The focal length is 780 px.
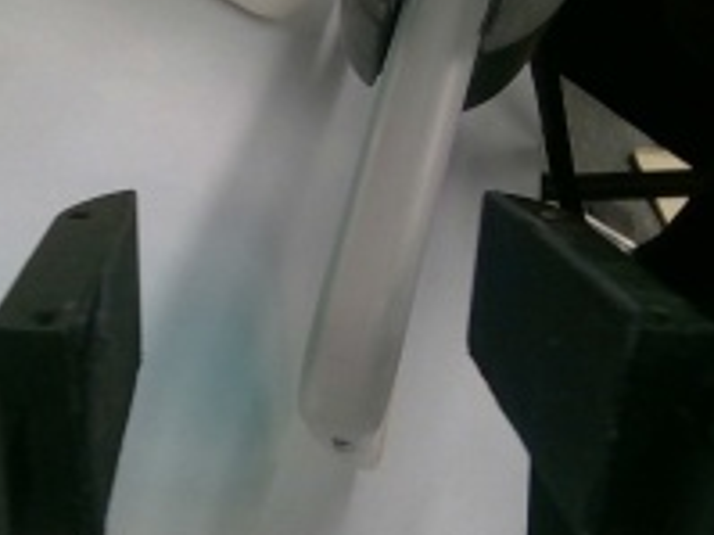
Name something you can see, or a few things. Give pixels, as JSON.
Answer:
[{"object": "case", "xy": [392, 174]}]

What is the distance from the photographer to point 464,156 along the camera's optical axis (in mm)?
357

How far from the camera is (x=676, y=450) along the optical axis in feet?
0.255

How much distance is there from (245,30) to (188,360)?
0.501 feet

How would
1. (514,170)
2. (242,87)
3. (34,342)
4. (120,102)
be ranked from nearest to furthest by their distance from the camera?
(34,342) → (120,102) → (242,87) → (514,170)

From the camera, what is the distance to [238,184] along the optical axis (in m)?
0.279

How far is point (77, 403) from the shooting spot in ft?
0.237

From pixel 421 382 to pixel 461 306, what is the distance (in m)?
0.041

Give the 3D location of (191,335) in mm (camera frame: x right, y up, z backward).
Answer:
(-52, -21, -240)

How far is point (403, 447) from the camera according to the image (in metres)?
0.266

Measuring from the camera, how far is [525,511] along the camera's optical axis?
0.922 feet

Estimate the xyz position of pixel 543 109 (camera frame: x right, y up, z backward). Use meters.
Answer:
(0.090, 0.078, -0.401)

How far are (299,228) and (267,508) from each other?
4.04 inches

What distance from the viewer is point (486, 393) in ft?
0.977

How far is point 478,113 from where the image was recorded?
0.379 metres

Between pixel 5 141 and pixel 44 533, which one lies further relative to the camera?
pixel 5 141

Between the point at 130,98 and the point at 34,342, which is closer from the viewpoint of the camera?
the point at 34,342

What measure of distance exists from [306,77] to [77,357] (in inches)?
10.62
